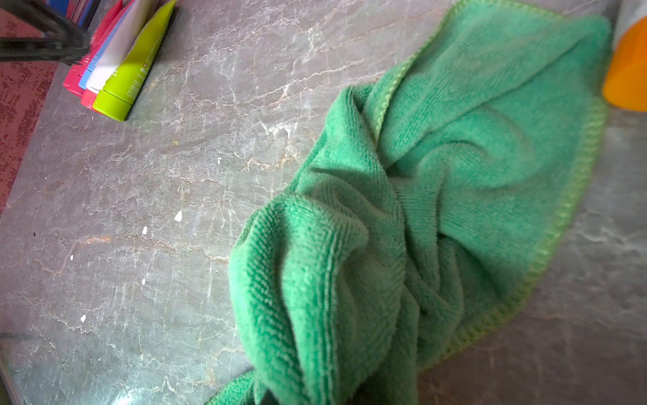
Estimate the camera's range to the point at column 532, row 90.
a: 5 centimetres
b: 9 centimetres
b: 9 centimetres
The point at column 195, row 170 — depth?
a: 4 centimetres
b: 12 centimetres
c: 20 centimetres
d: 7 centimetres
c: 20 centimetres
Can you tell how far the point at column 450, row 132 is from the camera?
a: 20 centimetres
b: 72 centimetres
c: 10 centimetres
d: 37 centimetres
c: 10 centimetres
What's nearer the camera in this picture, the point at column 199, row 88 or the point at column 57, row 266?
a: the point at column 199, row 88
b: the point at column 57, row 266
a: the point at column 199, row 88
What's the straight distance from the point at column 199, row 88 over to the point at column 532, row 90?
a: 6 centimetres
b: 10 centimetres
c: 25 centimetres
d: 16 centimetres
c: 25 centimetres
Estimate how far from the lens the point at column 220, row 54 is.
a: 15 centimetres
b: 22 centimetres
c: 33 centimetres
b: 22 centimetres
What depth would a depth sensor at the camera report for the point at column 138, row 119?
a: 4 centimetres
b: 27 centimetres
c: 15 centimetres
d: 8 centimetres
b: 27 centimetres
